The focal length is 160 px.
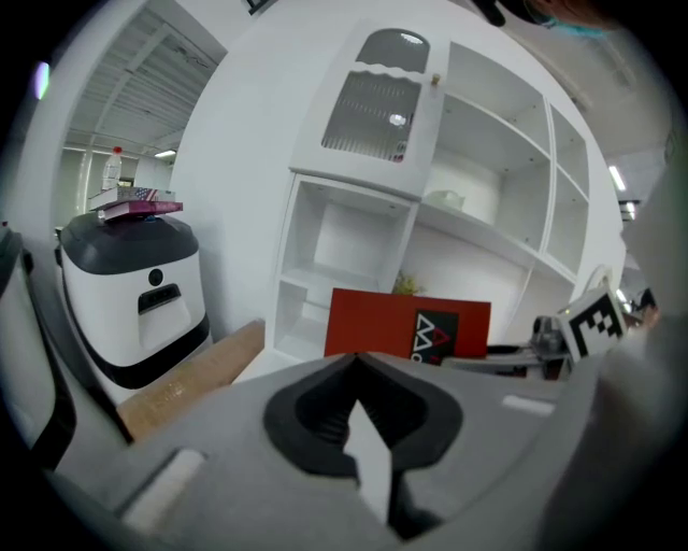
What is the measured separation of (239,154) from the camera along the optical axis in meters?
0.55

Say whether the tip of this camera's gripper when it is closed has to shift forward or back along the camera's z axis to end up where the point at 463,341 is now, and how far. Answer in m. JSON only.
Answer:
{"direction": "forward", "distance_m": 0.042}

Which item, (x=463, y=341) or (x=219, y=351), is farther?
(x=219, y=351)

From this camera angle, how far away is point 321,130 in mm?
289

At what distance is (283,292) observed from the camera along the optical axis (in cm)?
42.8

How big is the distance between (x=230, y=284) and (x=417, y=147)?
2.903 feet

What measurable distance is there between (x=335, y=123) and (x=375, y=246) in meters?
0.40

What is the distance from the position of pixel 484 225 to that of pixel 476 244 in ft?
0.96

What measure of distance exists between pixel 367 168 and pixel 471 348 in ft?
1.15

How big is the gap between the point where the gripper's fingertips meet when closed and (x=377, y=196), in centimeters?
31.5

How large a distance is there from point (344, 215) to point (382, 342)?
47.1cm

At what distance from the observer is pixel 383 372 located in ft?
0.25

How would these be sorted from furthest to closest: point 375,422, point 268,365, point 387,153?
point 268,365 > point 387,153 > point 375,422

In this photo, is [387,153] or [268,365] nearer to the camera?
[387,153]

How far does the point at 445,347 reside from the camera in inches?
6.41

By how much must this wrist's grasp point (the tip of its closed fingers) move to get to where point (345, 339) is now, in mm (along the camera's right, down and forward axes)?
(-13, 54, 144)

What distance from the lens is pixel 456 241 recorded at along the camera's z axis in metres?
0.54

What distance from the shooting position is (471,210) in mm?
509

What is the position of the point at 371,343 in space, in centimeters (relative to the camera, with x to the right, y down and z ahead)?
(3.4, 10.5, 23.0)

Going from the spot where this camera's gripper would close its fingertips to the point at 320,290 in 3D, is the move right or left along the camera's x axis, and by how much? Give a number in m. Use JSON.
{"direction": "left", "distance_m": 0.075}

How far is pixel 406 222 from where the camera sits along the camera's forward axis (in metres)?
0.33

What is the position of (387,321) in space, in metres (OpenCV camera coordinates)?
(0.055, 0.067, 0.221)

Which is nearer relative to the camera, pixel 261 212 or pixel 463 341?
pixel 463 341

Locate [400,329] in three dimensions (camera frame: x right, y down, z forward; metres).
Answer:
(0.070, 0.075, 0.205)

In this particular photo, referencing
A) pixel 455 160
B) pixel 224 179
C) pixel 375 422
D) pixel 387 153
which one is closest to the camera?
pixel 375 422

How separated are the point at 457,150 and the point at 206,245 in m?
1.18

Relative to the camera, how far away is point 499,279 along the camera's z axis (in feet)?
1.82
